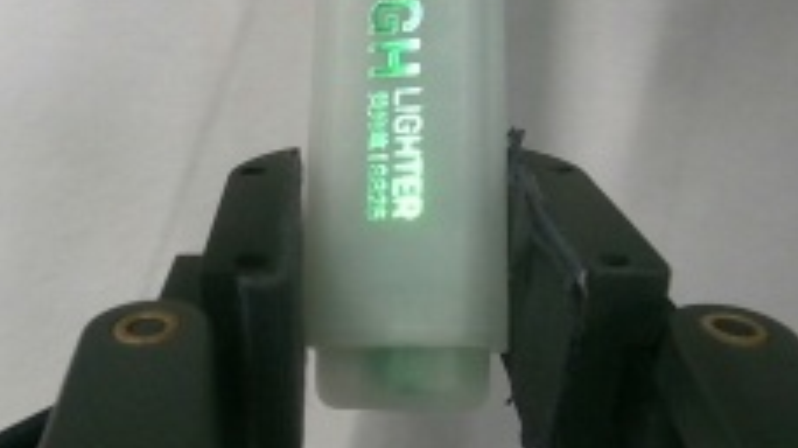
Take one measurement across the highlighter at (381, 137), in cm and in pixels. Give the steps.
Real size ≈ 2.2 cm
Endpoints: (308, 136), (504, 139)
Size in pixels = √((504 − 308)² + (139 − 136)²) = 196 px
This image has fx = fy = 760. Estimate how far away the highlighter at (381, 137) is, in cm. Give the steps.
Distance = focal length × real size / size in pixels = 760 × 2.2 / 196 = 8.5 cm
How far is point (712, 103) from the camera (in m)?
0.143
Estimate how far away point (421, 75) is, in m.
0.084
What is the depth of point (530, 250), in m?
0.086
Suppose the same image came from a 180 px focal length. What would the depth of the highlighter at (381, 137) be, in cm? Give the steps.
Distance = focal length × real size / size in pixels = 180 × 2.2 / 196 = 2.0 cm
